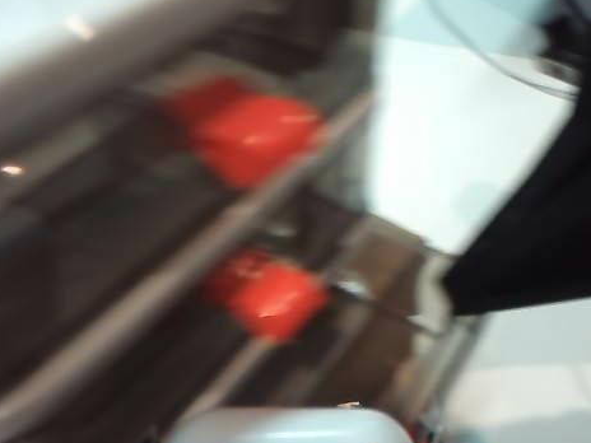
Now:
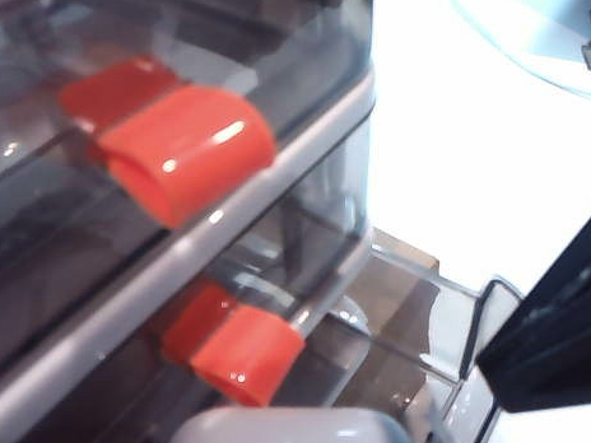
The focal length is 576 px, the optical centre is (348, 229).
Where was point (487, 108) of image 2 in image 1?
[463, 104]
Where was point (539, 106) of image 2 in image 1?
[510, 102]
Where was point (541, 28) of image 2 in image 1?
[514, 31]
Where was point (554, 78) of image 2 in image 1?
[525, 76]
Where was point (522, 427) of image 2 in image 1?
[490, 376]
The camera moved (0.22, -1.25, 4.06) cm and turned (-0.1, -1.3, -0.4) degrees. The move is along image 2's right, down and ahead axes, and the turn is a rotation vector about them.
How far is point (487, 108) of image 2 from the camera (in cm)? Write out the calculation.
Same point in image 1: (463, 104)
Lens distortion: small
Corrected for the turn = (463, 104) rotated by (0.1, 1.3, 0.4) degrees = (478, 103)
Parallax in x = 478 - 487 = -9 px, too small to triangulate
Estimated depth: about 44.3 cm
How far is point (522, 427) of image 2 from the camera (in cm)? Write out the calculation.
Same point in image 1: (490, 376)
Lens distortion: small
Corrected for the turn = (490, 376) rotated by (0.1, 1.3, 0.4) degrees = (503, 377)
Parallax in y = 377 - 427 = -50 px
Pixels from centre = 377 - 229 = 148 px
Depth = (focal length * move down - pixels from centre * move ahead) / parallax = (576 * (-1.25) - 148 * 4.06) / (-50) = (-720 - 600.88) / (-50) = -1320.88 / (-50) = 26.4 cm
